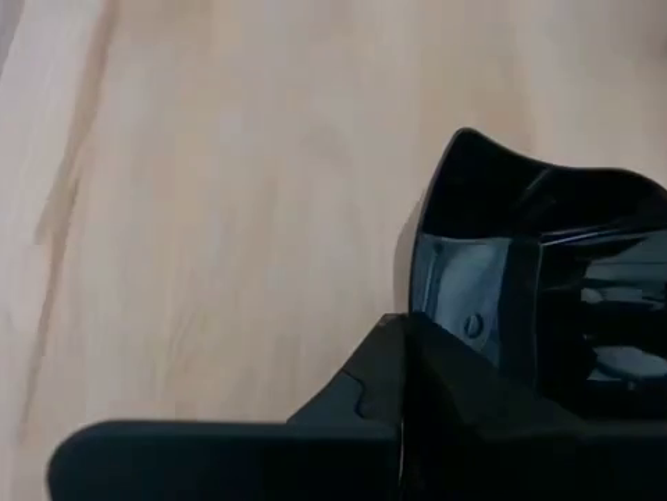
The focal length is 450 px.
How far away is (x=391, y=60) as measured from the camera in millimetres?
204

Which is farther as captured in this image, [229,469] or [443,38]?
[443,38]

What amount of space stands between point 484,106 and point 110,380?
7.23 inches

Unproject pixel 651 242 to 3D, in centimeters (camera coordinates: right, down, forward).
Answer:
(9.5, -0.2, 13.0)

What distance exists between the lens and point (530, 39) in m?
0.20

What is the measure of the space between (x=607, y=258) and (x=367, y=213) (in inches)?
3.37

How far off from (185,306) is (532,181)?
12.9 cm

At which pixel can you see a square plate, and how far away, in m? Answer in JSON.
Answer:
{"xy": [545, 299], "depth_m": 0.132}

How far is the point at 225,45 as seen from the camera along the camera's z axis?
215 millimetres

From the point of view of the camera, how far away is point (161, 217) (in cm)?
18.5

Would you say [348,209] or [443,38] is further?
[443,38]

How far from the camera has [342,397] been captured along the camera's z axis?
6.4 cm

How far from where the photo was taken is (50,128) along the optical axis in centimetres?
20.5

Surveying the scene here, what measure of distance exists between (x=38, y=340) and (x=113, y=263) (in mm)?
38

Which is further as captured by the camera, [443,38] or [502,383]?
[443,38]

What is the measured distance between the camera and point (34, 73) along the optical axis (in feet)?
0.71

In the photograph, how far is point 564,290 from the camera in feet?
0.43

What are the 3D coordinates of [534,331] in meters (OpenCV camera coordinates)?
(0.060, 0.024, 0.130)
